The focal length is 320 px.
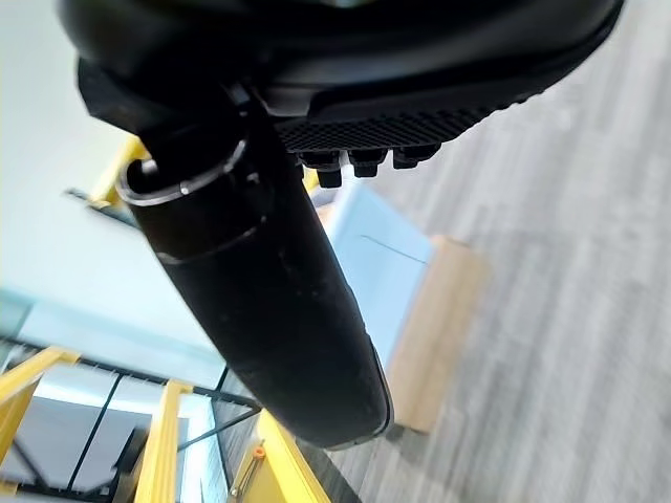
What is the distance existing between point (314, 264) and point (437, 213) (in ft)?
4.116

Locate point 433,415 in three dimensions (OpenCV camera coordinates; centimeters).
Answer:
(23.7, 37.0, 76.5)

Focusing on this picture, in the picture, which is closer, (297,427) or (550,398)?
(297,427)

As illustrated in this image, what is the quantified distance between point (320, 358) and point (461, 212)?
1143 millimetres

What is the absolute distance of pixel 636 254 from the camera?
0.605m

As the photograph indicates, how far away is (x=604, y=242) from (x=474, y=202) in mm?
448

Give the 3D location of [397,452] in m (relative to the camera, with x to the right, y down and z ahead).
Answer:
(0.174, 0.527, 0.880)

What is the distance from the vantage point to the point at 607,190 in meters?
0.708

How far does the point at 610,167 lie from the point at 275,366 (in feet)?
3.109

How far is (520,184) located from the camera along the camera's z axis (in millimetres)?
933

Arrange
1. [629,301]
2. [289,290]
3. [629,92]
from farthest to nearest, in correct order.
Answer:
[629,92], [629,301], [289,290]

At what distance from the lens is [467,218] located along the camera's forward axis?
42.08 inches

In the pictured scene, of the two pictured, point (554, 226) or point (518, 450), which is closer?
point (518, 450)

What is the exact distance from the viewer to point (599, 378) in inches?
22.56

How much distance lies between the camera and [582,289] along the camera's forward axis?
2.174 feet

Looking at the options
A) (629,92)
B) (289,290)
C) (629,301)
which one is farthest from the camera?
(629,92)

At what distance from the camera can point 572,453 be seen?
1.834 ft

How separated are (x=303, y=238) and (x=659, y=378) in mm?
714

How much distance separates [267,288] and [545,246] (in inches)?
34.92

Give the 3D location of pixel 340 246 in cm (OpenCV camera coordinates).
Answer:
(1.1, -3.2, 66.9)

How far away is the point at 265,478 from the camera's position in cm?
103.8

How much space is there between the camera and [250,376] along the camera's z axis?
0.231ft

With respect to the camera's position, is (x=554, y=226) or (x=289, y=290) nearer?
(x=289, y=290)
